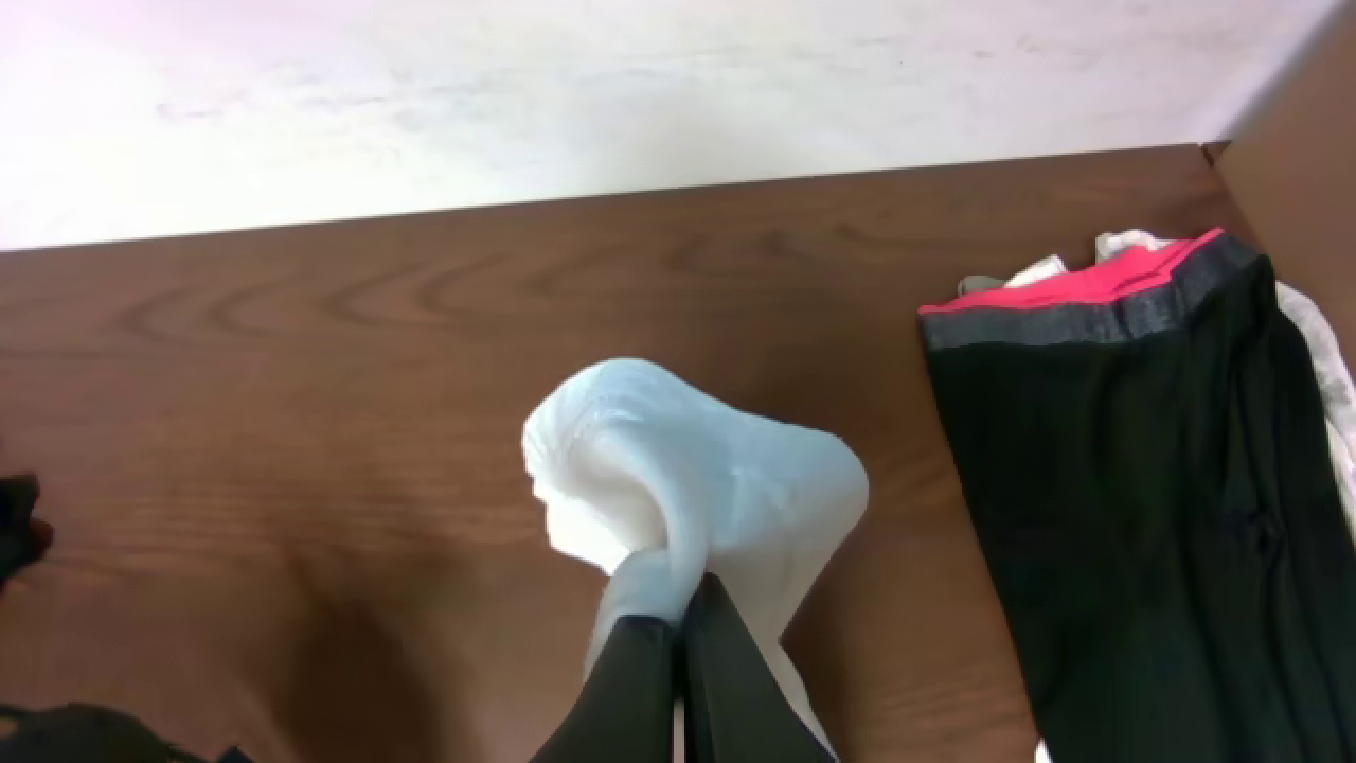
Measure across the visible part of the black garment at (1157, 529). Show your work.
Actual size ≈ 26.2 cm
Edge pixels: (993, 577), (1333, 479)
Size in the image = √((1333 - 993)² + (577 - 479)²) = 354 px
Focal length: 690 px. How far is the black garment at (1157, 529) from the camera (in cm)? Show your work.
Distance from the camera = focal length × actual size / size in the image = 690 × 26.2 / 354 = 51.1 cm
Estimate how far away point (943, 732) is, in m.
0.468
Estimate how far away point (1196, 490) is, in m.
0.507
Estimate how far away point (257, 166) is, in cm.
63.4
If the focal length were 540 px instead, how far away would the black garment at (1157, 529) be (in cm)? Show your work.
Distance from the camera = focal length × actual size / size in the image = 540 × 26.2 / 354 = 40.0 cm
